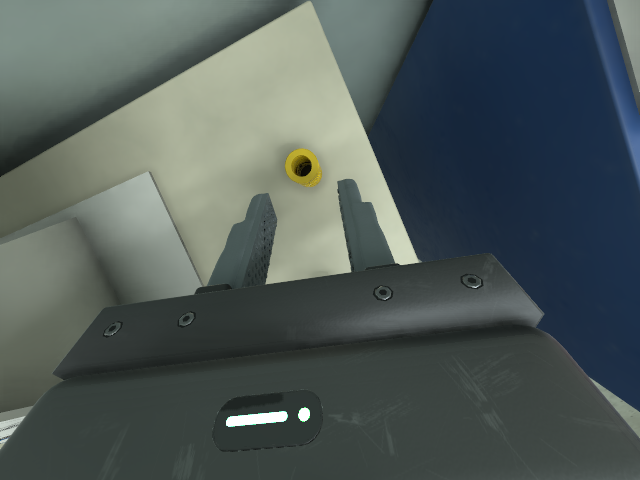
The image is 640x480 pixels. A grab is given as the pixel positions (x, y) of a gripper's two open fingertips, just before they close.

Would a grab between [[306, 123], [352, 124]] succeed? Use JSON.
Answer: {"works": false, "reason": "misses"}

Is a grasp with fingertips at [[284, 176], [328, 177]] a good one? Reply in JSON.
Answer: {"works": true}

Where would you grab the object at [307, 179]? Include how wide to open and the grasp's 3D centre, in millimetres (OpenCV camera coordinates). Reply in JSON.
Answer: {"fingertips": [[287, 191], [327, 150]], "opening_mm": 45, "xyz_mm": [-10, -54, 195]}

